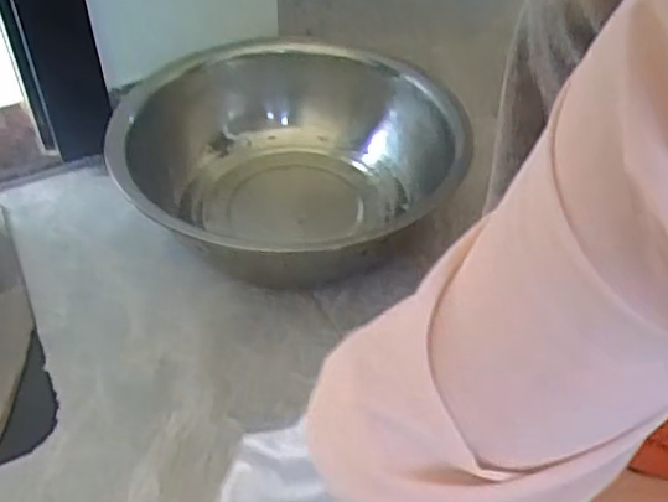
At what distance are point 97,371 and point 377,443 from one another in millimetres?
481

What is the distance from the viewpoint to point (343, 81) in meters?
0.891

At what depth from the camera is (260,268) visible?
74.5 centimetres

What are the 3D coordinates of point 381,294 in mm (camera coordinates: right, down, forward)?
(49, 45, 742)

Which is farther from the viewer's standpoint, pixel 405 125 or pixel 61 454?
pixel 405 125

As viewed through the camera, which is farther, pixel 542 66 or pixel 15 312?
pixel 15 312

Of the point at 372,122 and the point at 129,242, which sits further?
the point at 372,122

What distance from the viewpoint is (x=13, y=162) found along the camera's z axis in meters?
0.881

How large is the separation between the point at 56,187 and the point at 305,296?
1.170 ft

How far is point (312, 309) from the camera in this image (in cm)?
73.8

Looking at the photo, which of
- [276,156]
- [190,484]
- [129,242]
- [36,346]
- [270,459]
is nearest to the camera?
[270,459]

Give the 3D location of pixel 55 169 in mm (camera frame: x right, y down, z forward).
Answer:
(-347, -102, 882)

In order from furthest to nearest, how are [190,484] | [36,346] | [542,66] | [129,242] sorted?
[129,242], [36,346], [190,484], [542,66]

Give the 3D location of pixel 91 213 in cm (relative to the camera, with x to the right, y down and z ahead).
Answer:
(-28.5, -4.4, 83.2)

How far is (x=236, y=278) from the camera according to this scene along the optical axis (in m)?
0.750

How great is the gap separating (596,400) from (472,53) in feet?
3.333

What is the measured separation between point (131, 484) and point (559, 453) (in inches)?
17.79

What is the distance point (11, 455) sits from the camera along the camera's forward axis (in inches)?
24.30

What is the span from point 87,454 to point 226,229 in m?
0.286

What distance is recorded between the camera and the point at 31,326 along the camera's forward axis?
70.8 centimetres

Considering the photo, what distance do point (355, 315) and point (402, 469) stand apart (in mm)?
468

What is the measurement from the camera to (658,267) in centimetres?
19.1

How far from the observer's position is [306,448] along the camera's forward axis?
30.2cm
